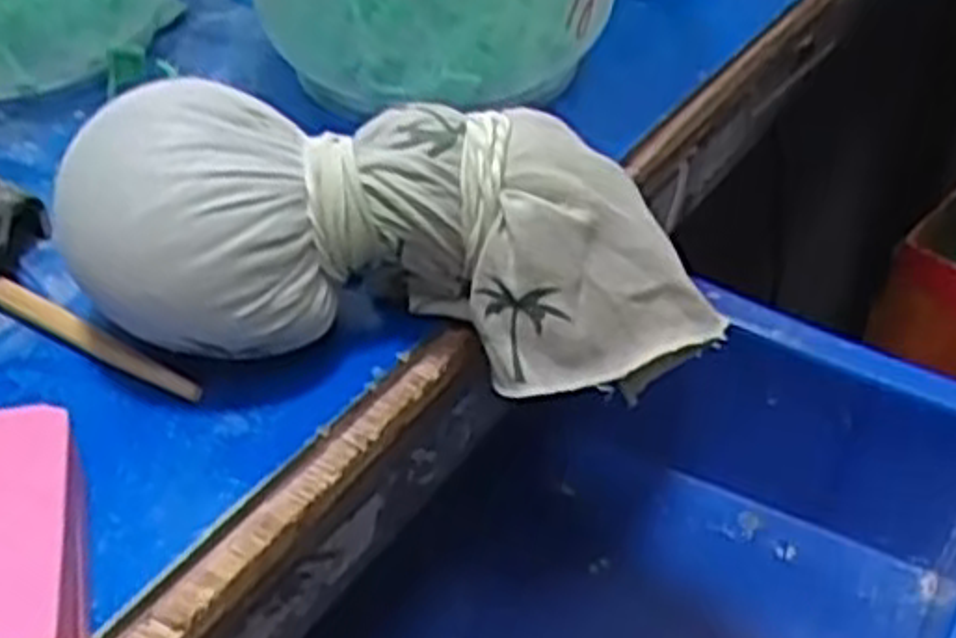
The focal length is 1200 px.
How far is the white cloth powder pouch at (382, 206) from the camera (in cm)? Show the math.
Edges: (58, 252), (723, 316)
Physical size ≈ 14.8 cm
Apparent size = √((723 - 58)² + (316 - 252)²) = 668 px
Depth = focal length · physical size / apparent size = 1200 · 14.8 / 668 = 26.6 cm
